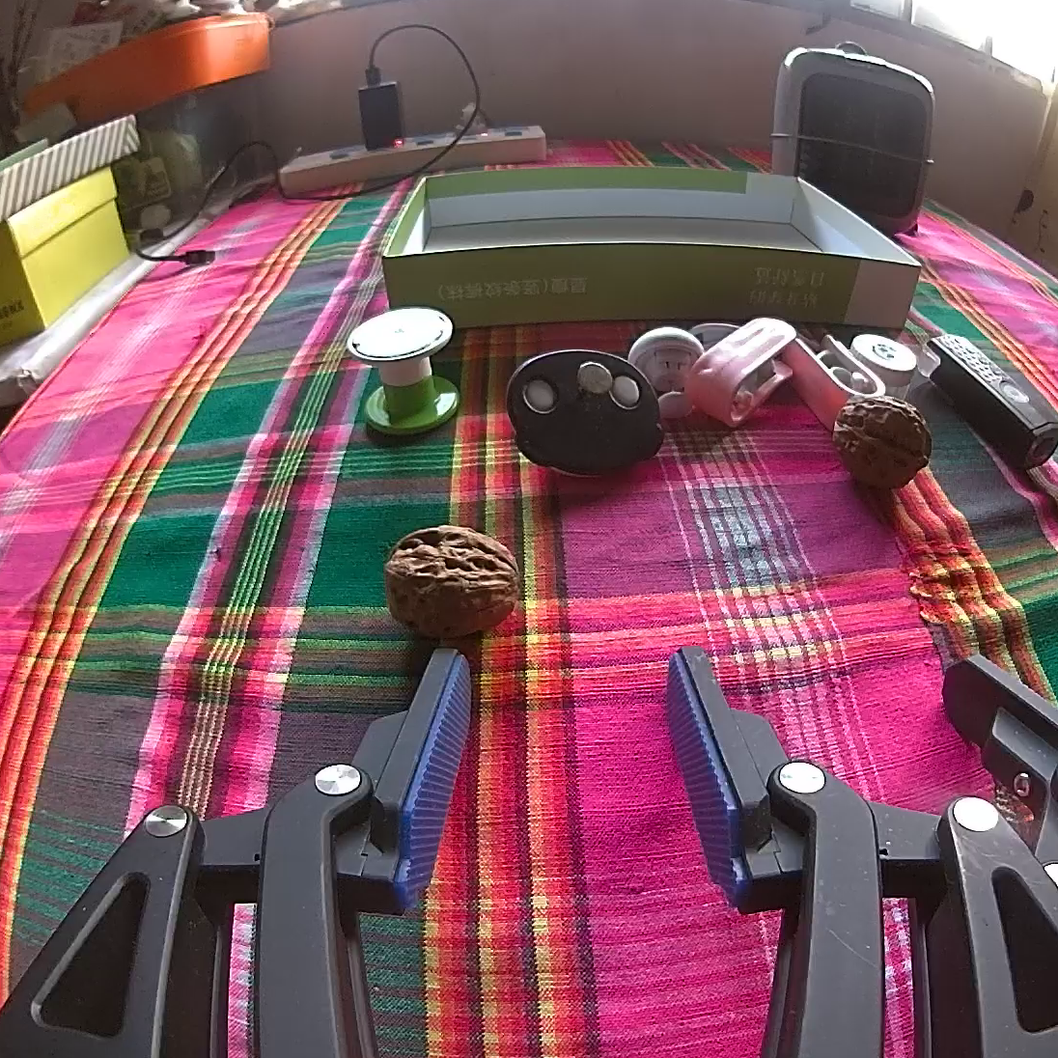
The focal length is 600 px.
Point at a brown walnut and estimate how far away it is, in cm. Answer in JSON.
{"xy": [453, 583], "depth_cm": 12.1}
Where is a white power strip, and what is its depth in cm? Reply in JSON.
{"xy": [522, 143], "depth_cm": 46.7}
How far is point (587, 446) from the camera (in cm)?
16.6
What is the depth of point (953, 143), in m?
0.558
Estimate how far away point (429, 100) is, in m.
0.552
